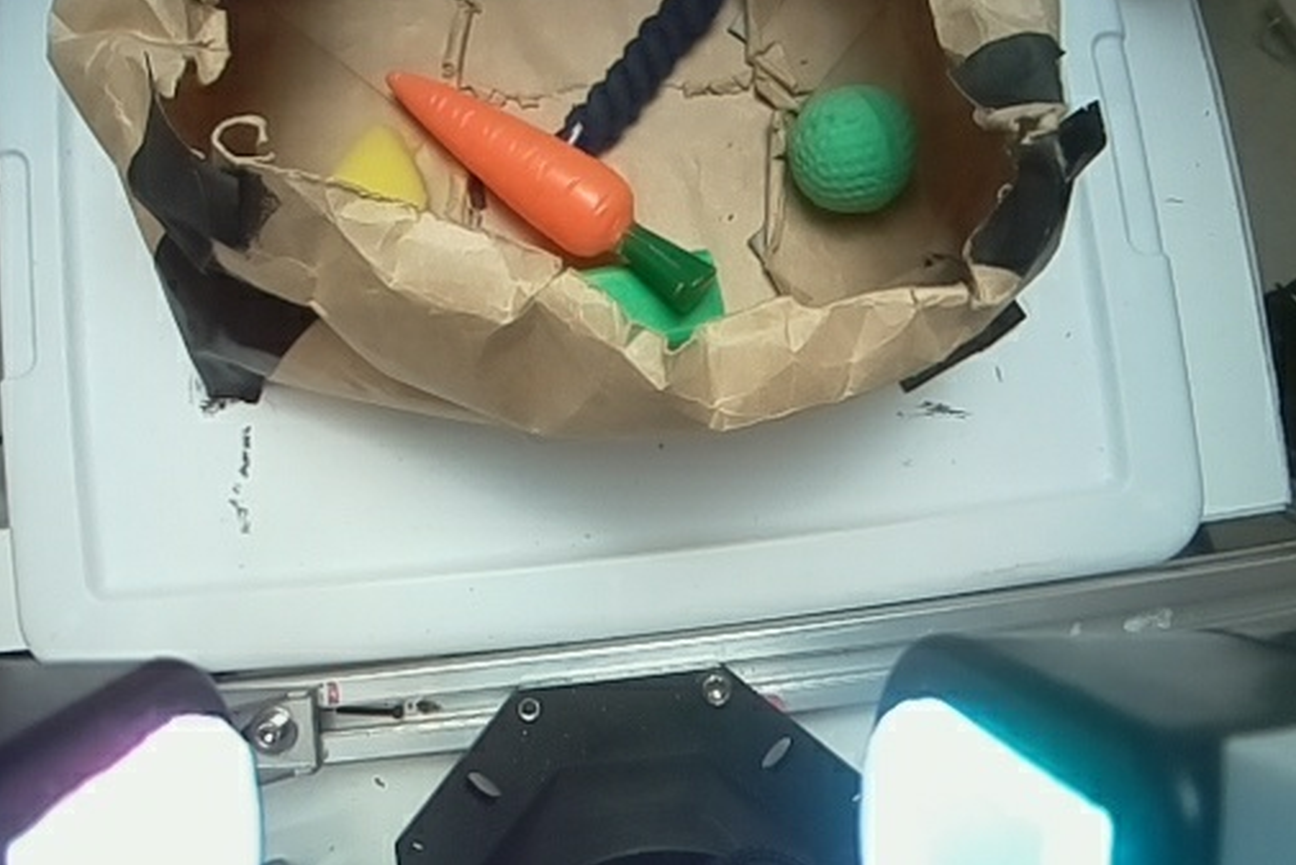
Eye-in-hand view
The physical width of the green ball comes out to 0.039 m.
